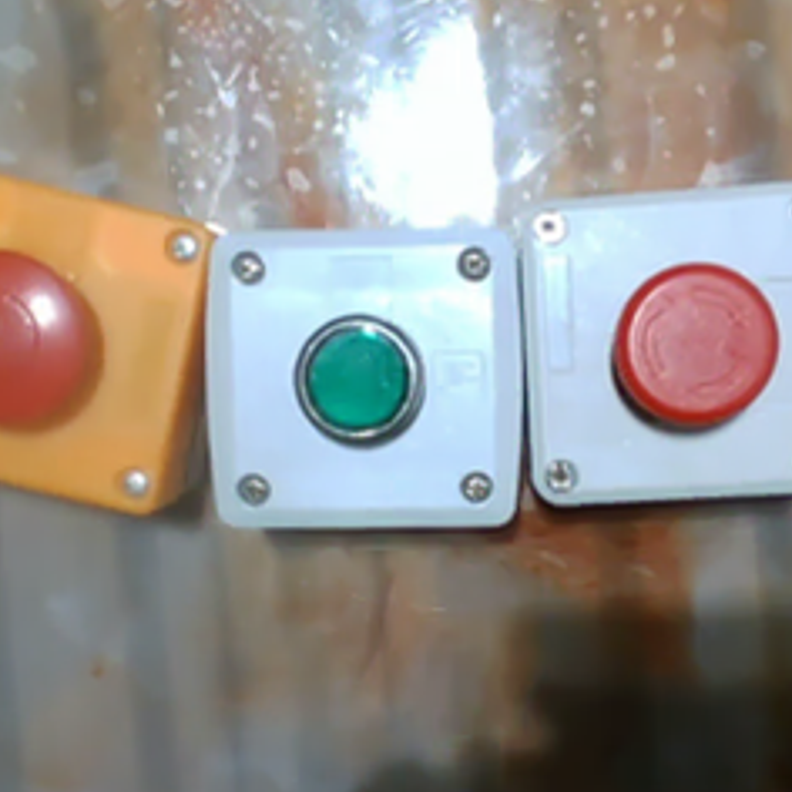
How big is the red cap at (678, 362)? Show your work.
Physical size ≈ 3.5 cm
Endpoints: (636, 405), (753, 288)
Size in pixels = sqrt((753 - 636)^2 + (405 - 288)^2) = 165 px
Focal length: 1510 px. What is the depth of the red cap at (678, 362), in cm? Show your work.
Depth = focal length * physical size / size in pixels = 1510 * 3.5 / 165 = 32.0 cm
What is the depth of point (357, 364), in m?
0.344
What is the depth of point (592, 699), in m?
0.433
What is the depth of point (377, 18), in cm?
41.8
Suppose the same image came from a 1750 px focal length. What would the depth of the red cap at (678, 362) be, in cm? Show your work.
Depth = focal length * physical size / size in pixels = 1750 * 3.5 / 165 = 37.1 cm
